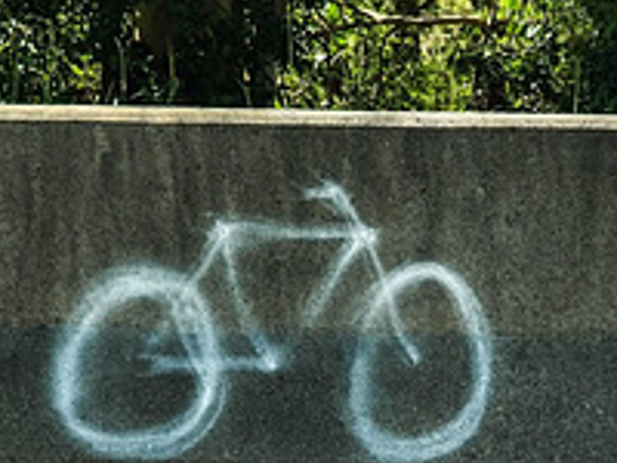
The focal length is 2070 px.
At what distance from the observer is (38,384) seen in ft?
22.6

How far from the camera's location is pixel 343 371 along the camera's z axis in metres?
6.93

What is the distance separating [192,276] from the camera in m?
7.02

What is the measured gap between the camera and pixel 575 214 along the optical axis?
6.98 metres

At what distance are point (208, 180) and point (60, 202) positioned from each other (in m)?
0.51

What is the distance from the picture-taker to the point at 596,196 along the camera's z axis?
6.99 m

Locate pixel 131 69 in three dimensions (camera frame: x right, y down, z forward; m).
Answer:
(-1.11, -1.02, 13.06)

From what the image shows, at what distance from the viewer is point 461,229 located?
23.0 feet

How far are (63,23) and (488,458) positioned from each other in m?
6.87

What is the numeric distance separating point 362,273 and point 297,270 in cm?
22

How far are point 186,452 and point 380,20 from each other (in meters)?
11.6

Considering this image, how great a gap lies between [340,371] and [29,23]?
661 centimetres

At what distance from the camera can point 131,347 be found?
6950 mm

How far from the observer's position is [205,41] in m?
12.9

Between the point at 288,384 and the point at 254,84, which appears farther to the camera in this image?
the point at 254,84

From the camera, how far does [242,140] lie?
702 cm

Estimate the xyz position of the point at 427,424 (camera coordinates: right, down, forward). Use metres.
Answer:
(0.39, 0.64, 6.86)

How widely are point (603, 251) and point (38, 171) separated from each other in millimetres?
1925

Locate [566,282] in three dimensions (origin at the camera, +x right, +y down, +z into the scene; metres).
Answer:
(0.86, 0.17, 6.95)
